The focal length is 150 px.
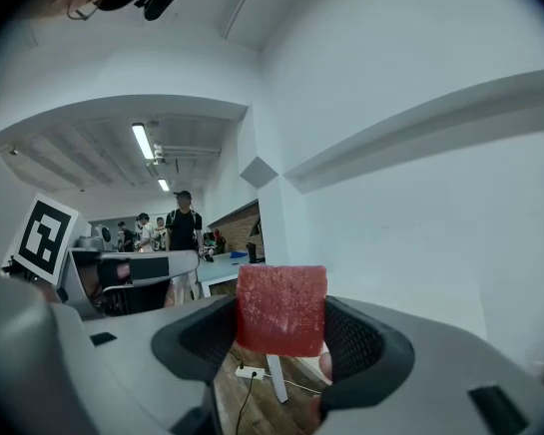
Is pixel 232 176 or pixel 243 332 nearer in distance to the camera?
pixel 243 332

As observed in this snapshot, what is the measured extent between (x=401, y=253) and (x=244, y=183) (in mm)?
1800

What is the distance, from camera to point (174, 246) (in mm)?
1953

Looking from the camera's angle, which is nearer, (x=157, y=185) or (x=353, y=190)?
(x=353, y=190)

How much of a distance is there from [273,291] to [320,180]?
1.001m

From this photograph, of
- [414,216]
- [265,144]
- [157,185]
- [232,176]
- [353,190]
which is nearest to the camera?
[414,216]

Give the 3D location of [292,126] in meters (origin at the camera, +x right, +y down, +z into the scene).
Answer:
(0.135, -0.628, 0.938)

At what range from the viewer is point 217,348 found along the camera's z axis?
68 mm

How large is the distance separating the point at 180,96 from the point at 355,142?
127.3 centimetres

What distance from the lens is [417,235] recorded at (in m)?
0.495

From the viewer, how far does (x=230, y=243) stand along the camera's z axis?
3.468 m

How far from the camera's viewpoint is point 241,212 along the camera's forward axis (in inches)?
103.31

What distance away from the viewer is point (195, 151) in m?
2.842

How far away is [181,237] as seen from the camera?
2.003 metres

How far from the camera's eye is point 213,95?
99.1cm

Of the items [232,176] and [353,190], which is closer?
[353,190]

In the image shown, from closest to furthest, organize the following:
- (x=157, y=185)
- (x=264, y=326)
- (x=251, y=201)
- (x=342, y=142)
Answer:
1. (x=264, y=326)
2. (x=342, y=142)
3. (x=251, y=201)
4. (x=157, y=185)

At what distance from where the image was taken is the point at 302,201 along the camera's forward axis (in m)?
1.159

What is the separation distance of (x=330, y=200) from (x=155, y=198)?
618.0 cm

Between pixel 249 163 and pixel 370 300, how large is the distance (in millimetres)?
1275

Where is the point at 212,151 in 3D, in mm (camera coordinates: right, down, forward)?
(-1280, -1402, 2975)

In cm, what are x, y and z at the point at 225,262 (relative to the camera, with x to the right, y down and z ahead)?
(-56.1, 53.5, 172.0)

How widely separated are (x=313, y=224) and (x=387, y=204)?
1.773 feet
